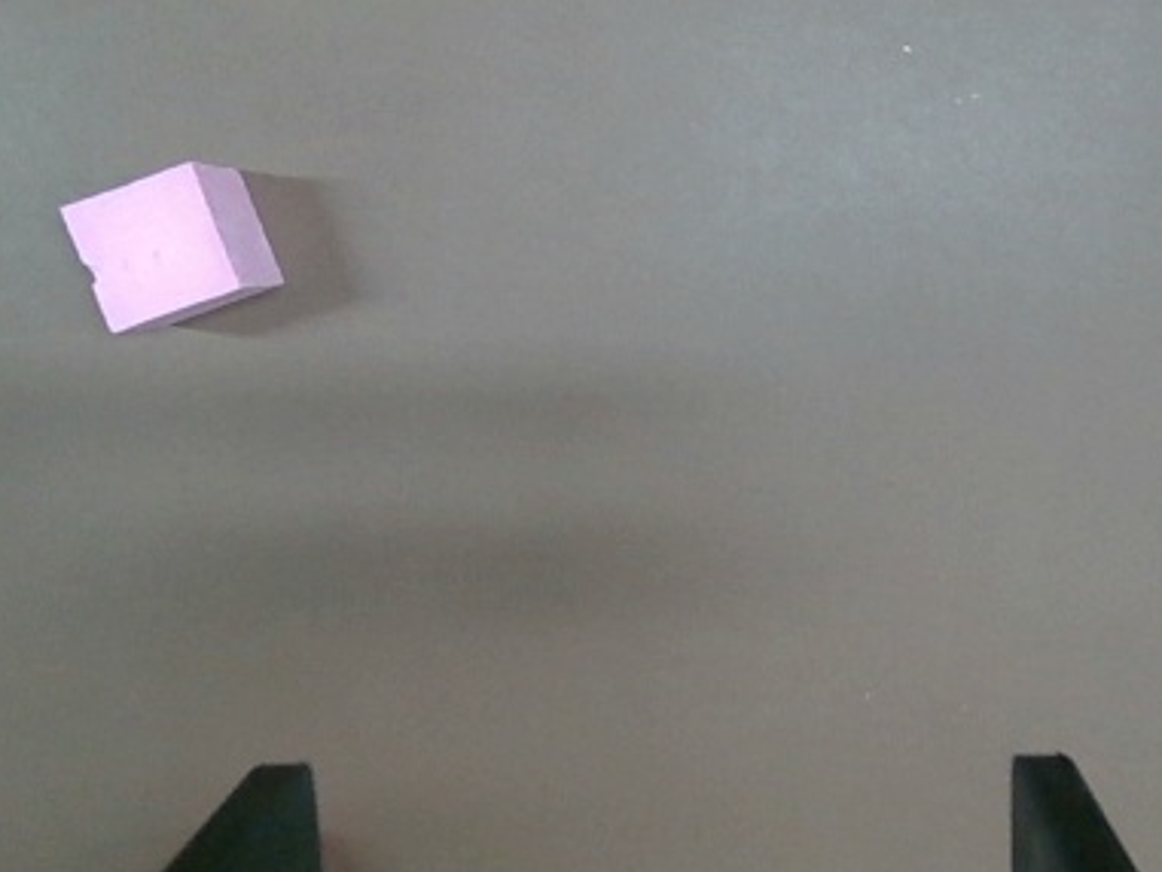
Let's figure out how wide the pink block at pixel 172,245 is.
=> around 7.2 cm
